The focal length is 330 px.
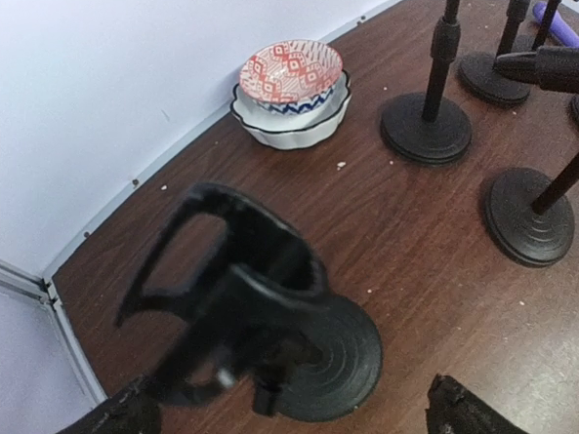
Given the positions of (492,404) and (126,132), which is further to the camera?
(126,132)

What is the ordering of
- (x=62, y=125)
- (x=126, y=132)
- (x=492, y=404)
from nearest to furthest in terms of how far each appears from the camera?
(x=492, y=404) < (x=62, y=125) < (x=126, y=132)

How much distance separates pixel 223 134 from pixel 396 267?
10.57 inches

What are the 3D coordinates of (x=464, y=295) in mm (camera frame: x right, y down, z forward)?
(161, 71, 267)

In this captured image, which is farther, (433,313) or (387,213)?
(387,213)

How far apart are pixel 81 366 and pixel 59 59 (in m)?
0.349

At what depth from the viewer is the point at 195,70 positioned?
38.9 cm

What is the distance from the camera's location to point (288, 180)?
1.172 feet

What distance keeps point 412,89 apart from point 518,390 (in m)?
0.371

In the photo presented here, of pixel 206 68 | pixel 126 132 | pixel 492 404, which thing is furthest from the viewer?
pixel 206 68

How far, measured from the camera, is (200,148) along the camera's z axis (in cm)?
40.6

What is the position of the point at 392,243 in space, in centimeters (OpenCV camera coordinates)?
(9.9, 2.5, 30.4)

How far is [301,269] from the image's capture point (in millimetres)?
81

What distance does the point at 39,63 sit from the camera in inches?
9.52

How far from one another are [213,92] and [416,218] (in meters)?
0.315

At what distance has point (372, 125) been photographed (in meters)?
0.374

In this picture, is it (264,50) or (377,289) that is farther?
(264,50)

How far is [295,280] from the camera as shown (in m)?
0.080

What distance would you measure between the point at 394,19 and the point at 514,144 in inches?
12.14

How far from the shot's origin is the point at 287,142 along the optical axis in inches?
14.03

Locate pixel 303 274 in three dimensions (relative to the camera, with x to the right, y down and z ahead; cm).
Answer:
(0.3, 1.4, 8.0)

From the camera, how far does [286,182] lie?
35.7 centimetres

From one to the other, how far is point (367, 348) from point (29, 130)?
0.403 metres
